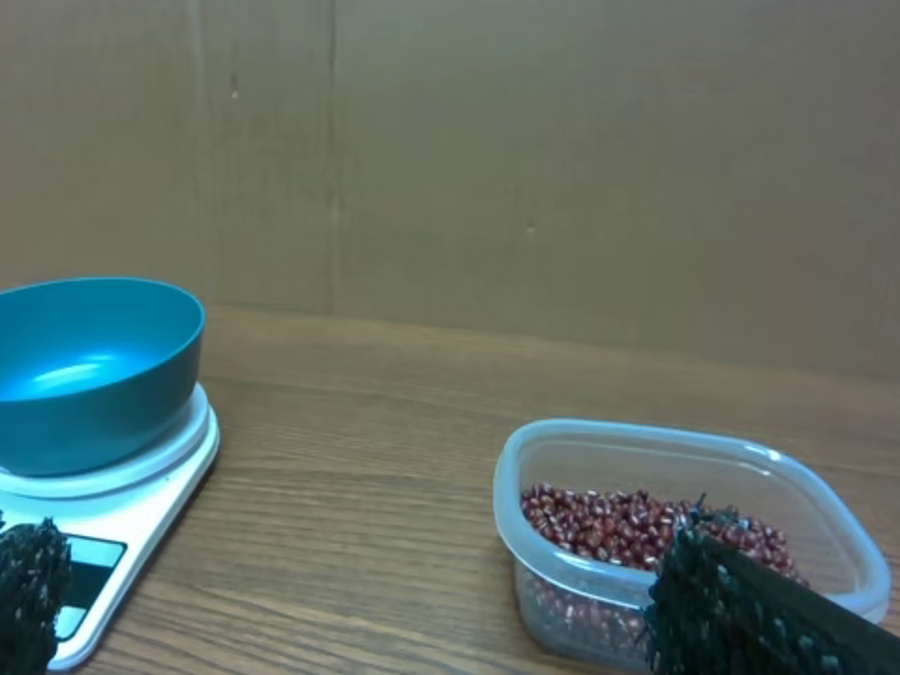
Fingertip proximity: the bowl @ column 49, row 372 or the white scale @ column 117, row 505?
the white scale
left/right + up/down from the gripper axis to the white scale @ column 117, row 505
left: 0.142 m and down: 0.158 m
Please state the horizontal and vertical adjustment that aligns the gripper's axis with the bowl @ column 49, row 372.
left: 0.225 m and down: 0.129 m
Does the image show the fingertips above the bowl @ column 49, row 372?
no
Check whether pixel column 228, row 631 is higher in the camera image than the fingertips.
no
